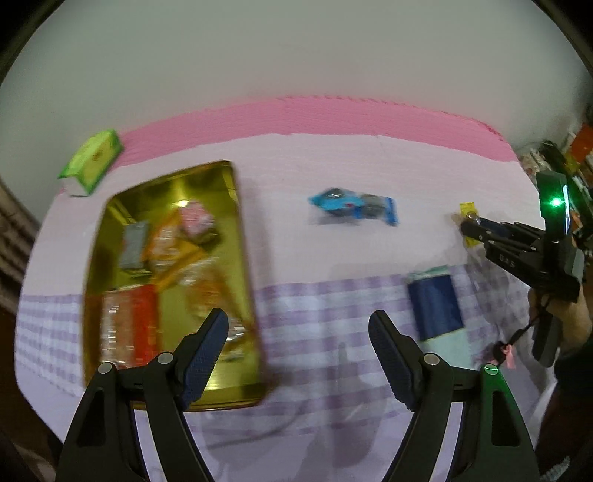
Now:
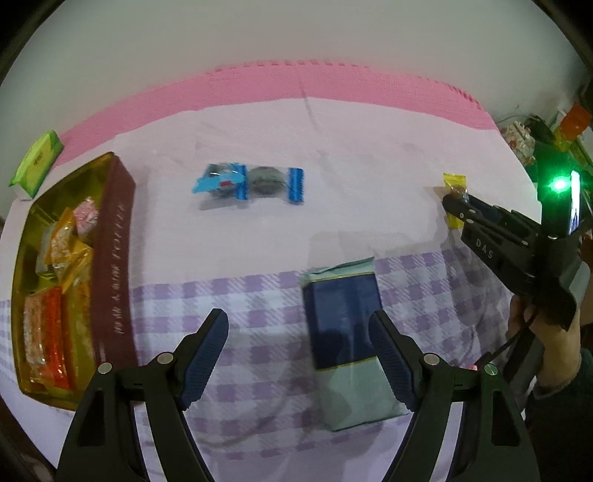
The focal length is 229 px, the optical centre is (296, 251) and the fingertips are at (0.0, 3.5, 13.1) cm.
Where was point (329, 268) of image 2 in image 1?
[426, 271]
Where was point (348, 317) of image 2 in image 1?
[441, 306]
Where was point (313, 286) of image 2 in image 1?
[416, 283]
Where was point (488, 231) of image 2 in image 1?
[504, 245]
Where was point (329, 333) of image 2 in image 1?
[431, 316]
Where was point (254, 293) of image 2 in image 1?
[375, 289]
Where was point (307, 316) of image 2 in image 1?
[413, 305]
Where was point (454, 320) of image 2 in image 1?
[481, 316]
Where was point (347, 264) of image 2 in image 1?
[435, 268]
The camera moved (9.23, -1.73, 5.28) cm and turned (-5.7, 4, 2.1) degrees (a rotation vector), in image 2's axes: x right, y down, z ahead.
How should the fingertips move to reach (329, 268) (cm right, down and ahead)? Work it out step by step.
In image 1: (426, 271)
Lens distortion: too large to triangulate
Depth ≈ 15.8 cm
Right of the camera = (x - centre x) * depth / focal length = (329 - 296) * 15.8 / 229 = 2.3 cm
Down from the camera = (y - centre y) * depth / focal length = (268 - 251) * 15.8 / 229 = 1.2 cm
Offset = (right, down, depth) - fingertips = (2.3, 1.2, 15.8) - (0.0, 3.5, 13.1) = (2.3, -2.3, 2.7) cm
Between the fingers? no
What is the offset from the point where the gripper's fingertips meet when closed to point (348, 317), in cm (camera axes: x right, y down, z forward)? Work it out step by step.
In image 1: (441, 306)
Lens distortion: too large to triangulate
Depth ≈ 14.3 cm
Right of the camera ≈ 3.4 cm
Down from the camera ≈ 4.4 cm
Offset = (right, down, depth) - fingertips = (3.4, 4.4, 14.3) - (0.0, 3.5, 13.1) = (3.4, 0.9, 1.2) cm
Between the fingers? maybe
